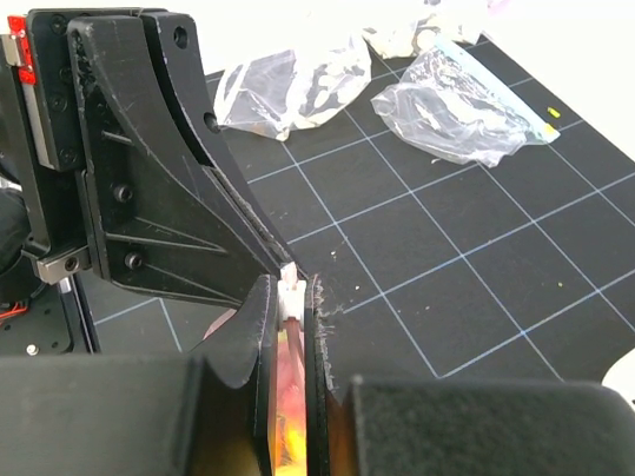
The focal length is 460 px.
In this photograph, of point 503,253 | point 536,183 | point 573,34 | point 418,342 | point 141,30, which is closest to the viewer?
point 141,30

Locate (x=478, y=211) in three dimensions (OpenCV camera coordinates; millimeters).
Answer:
(196, -32, 569)

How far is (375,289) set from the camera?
19.94 inches

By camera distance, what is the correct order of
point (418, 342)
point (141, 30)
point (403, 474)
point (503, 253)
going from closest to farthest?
1. point (403, 474)
2. point (141, 30)
3. point (418, 342)
4. point (503, 253)

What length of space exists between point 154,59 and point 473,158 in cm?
48.7

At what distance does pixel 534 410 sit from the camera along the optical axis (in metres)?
0.03

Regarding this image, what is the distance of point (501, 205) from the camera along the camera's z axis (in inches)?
22.62

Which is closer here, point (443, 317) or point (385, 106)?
point (443, 317)

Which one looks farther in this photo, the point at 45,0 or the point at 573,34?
the point at 573,34

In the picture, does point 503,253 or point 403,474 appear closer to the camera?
point 403,474

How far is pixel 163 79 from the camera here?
16.5 cm

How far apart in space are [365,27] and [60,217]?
25.53 inches

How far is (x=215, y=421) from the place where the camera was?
0.05 meters

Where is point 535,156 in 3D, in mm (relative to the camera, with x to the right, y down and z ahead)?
(290, -109, 622)

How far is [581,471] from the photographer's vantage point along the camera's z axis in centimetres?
3.0

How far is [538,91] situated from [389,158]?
10.83 inches

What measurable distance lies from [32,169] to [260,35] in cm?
64.5

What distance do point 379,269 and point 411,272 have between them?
0.116 ft

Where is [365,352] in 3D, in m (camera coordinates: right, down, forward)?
(0.009, 0.021, 0.086)

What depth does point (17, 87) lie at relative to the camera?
0.473 ft

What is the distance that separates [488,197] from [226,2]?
0.47 m

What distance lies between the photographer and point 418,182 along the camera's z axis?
59.0cm

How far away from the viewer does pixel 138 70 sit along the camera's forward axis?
0.15 metres
